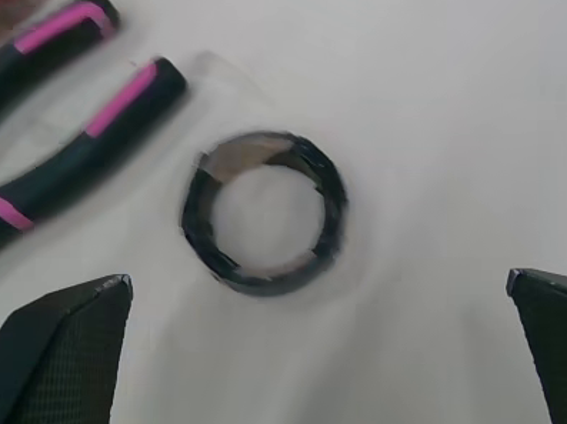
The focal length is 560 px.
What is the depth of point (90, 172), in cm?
15.5
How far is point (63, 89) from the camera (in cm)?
18.1
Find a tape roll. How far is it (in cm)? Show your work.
Pixel: (194, 219)
Edges: (185, 201), (343, 225)
Apparent size = √((343 - 185)² + (225 - 201)²) = 160 px
Physical size ≈ 4.2 cm
Distance = focal length · physical size / apparent size = 560 · 4.2 / 160 = 14.7 cm
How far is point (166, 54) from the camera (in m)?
0.179
